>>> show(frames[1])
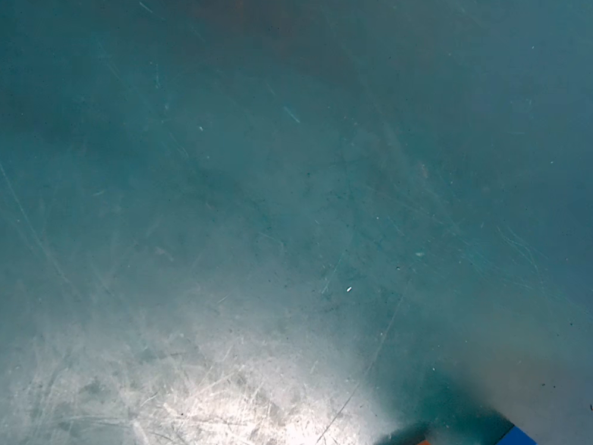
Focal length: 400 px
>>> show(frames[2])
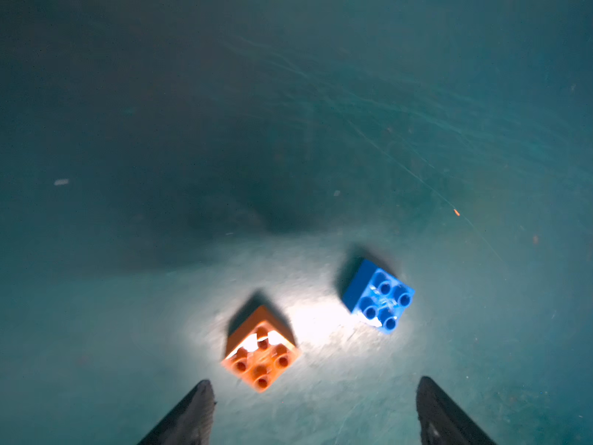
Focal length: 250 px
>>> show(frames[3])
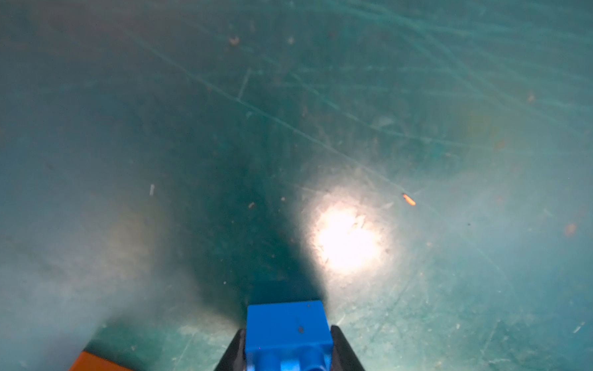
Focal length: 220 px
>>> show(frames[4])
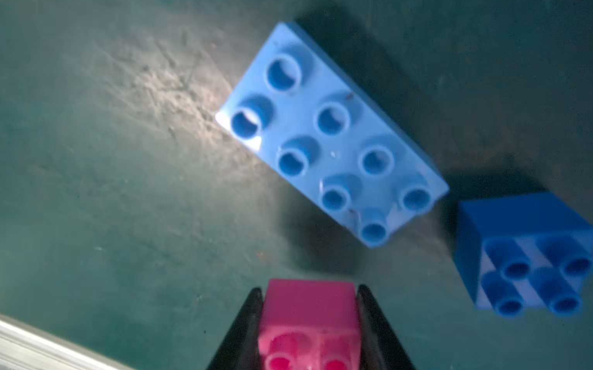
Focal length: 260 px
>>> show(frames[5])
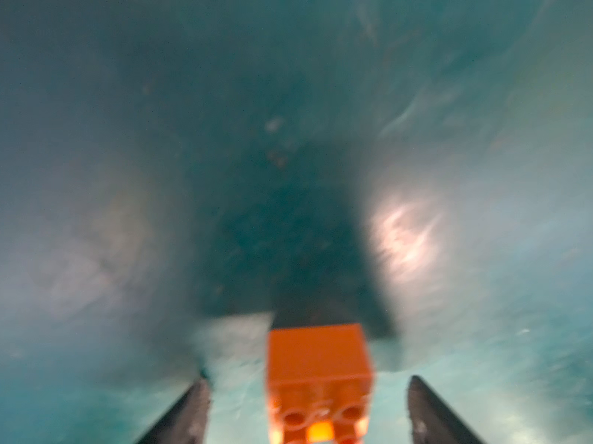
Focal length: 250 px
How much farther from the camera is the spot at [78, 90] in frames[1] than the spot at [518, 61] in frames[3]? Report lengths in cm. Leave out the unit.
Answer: 9.6
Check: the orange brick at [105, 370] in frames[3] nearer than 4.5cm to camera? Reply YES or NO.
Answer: NO
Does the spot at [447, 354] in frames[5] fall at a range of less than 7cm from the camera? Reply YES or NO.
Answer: NO
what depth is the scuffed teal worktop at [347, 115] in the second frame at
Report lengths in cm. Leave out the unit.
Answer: 14.2
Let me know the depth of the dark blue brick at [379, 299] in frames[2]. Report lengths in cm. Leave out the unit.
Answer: 14.5
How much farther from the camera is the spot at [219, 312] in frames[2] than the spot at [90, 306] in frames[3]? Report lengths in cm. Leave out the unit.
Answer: 7.0
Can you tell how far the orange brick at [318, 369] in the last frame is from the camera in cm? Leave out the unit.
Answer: 7.0
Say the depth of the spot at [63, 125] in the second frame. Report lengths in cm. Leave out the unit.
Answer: 12.4
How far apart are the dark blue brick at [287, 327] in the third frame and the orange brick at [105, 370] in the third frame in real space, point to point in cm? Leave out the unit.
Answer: 8.2
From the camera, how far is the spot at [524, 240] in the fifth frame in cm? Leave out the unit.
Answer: 7.2
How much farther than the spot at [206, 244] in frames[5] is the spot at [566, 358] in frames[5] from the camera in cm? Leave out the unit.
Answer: 3.0
